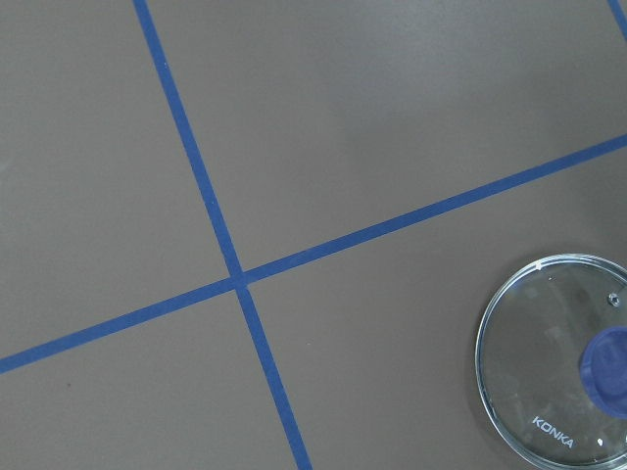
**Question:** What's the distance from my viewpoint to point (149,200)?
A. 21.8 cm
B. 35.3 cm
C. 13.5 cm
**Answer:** B. 35.3 cm

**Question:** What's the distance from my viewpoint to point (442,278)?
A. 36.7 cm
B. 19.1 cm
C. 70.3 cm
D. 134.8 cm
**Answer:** A. 36.7 cm

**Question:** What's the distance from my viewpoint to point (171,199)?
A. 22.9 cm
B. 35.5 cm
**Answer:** B. 35.5 cm

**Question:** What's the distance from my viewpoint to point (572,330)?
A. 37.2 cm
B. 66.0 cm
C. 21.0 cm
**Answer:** A. 37.2 cm

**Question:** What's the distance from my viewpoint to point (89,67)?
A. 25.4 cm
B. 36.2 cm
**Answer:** B. 36.2 cm

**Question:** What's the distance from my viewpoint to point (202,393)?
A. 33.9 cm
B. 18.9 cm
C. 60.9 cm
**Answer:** A. 33.9 cm

